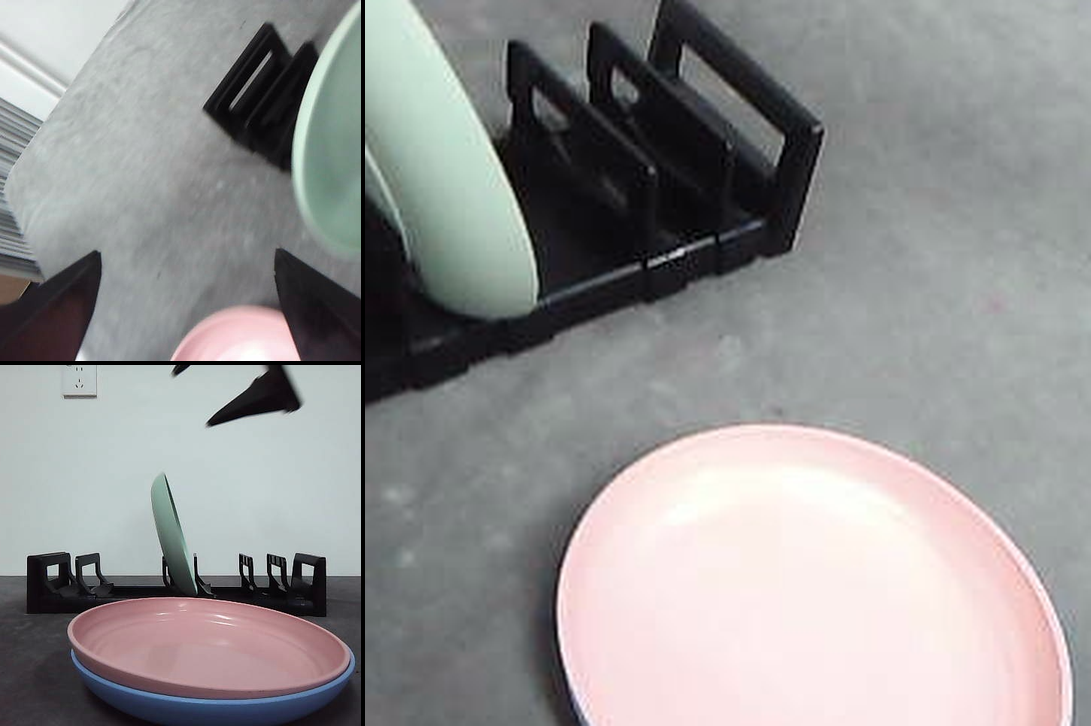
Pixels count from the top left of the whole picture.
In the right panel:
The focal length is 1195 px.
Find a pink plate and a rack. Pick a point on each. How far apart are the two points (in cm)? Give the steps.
Pink plate: pixel (815, 656), depth ≈ 47.9 cm
Rack: pixel (418, 273), depth ≈ 46.9 cm
Offset in the image plane ≈ 21.5 cm
Depth offset = 47.9 − 46.9 = 1.0 cm
Total distance = √(offset in the image plane² + depth offset²) = √(21.5² + 1.0²) = 21.5 cm
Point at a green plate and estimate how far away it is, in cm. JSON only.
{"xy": [366, 88], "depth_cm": 37.9}
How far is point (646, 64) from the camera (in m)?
0.591
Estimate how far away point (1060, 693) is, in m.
0.476
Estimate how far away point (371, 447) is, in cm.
48.9
